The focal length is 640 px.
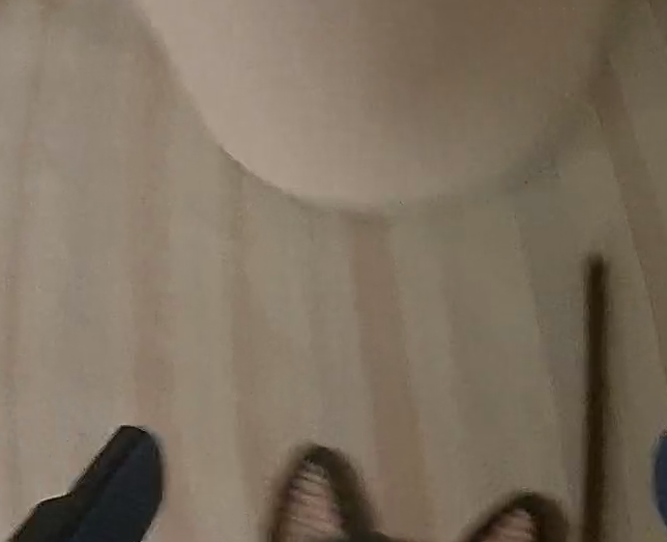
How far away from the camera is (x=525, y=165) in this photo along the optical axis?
208 millimetres

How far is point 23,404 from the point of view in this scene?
0.221 metres

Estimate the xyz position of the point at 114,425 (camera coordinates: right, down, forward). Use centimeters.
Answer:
(-7.9, 5.5, 21.2)

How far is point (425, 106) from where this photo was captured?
0.515 ft

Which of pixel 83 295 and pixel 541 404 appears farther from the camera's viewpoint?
pixel 83 295

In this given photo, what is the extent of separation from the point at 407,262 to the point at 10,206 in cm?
17.1

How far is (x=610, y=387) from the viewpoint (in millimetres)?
186

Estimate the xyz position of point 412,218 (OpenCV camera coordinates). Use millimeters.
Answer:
(27, -18, 214)

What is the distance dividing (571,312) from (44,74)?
0.250 metres

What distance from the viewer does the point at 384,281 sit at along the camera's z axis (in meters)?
0.210

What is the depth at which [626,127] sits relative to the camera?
0.210m

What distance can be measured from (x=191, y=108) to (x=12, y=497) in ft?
0.551

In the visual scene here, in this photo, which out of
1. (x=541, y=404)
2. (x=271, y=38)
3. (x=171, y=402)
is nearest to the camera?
(x=271, y=38)

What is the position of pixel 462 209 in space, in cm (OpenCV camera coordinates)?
(4.4, -2.1, 21.2)

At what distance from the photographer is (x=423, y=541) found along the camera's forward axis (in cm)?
18.3

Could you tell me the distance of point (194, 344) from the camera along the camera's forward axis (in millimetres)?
215

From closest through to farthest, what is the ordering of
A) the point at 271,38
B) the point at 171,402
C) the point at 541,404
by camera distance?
the point at 271,38, the point at 541,404, the point at 171,402

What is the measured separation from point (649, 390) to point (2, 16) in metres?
0.346

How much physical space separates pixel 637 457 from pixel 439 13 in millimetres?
145

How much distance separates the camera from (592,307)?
194mm

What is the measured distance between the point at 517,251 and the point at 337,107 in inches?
3.34

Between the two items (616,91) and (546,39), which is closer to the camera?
(546,39)

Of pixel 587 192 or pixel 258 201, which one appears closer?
pixel 587 192
